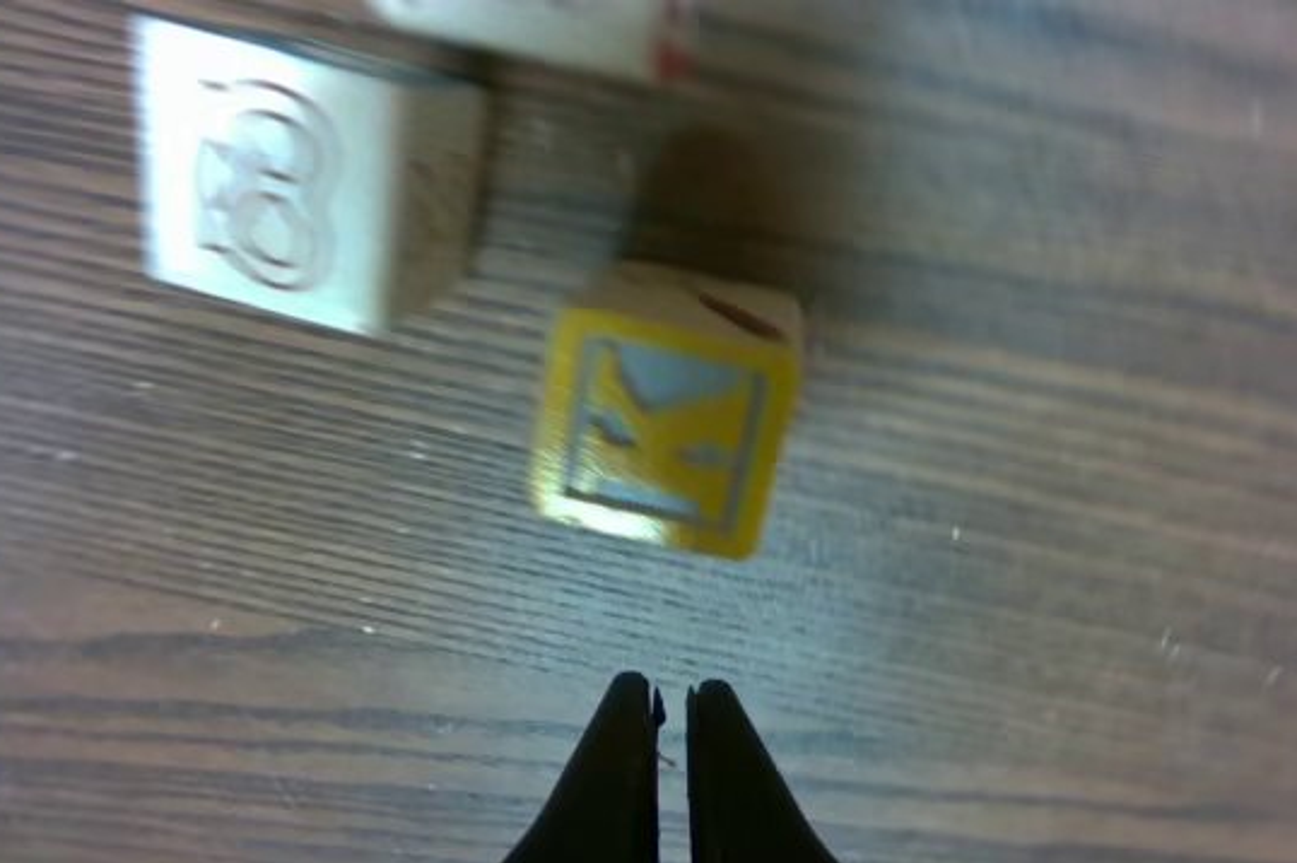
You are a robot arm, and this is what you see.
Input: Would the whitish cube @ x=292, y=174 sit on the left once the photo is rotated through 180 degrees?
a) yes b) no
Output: b)
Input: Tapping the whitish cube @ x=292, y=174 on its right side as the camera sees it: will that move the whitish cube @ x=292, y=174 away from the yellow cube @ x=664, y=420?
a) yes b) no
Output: a)
